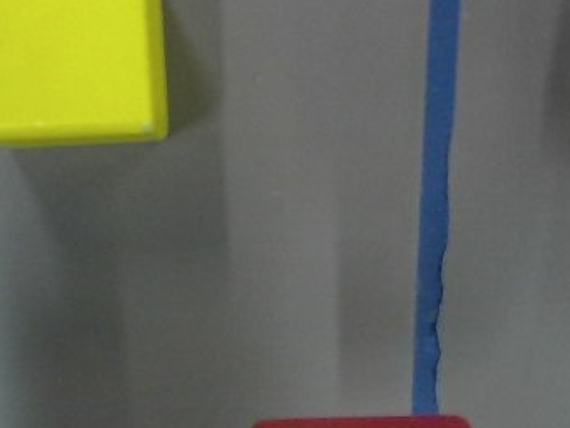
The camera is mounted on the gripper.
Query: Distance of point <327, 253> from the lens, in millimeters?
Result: Its depth is about 250 millimeters.
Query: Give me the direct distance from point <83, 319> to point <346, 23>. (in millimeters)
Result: Roughly 126 millimeters.
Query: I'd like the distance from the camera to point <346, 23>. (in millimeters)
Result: I'd estimate 247 millimeters.
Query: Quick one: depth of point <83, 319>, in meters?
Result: 0.246 meters.
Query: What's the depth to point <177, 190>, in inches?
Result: Looks like 9.7 inches.
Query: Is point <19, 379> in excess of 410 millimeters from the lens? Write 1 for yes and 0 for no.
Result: 0
